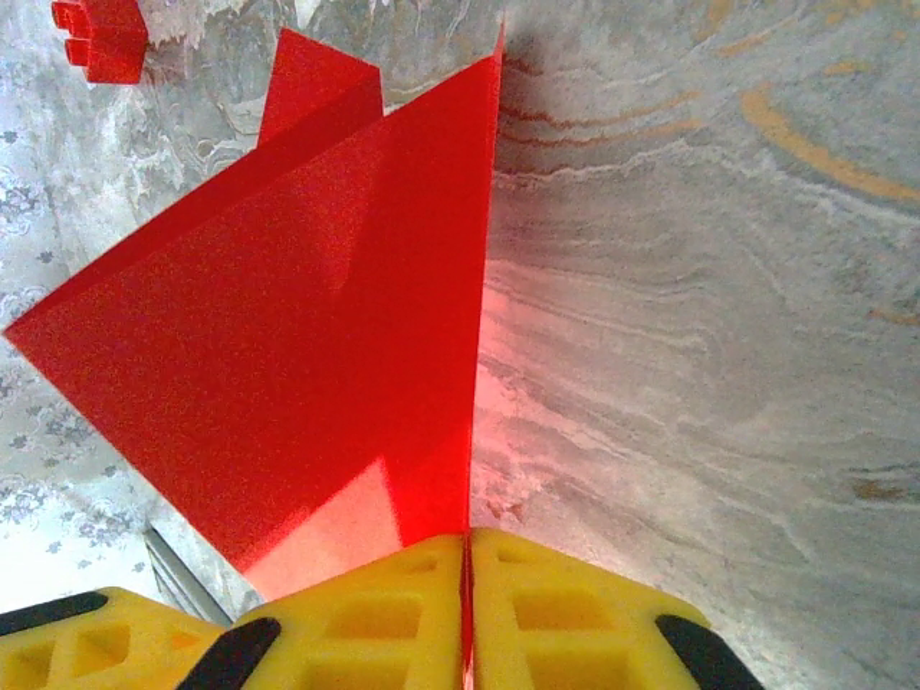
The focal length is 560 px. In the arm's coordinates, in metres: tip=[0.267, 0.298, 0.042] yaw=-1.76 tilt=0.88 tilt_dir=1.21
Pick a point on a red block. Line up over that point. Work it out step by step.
Red block: pixel (107, 43)
Where the gripper would land: (566, 501)
Error right in the picture ≈ -0.206 m
Error up in the picture ≈ 0.110 m
Picture right, in the arm's axes = (cos(yaw), sin(yaw)) = (cos(-1.76), sin(-1.76)) = (-0.188, -0.982)
Picture up, in the arm's axes = (-sin(yaw), cos(yaw)) = (0.982, -0.188)
Move = error right × picture right + error up × picture up = -0.206 × (-0.188, -0.982) + 0.110 × (0.982, -0.188) = (0.147, 0.182) m
Target = tip + move = (0.267, 0.298) + (0.147, 0.182) = (0.414, 0.480) m
Distance to move = √(0.147² + 0.182²) = 0.234 m
Lined up before moving (within 0.02 m)? 0.234 ≥ 0.02, so no
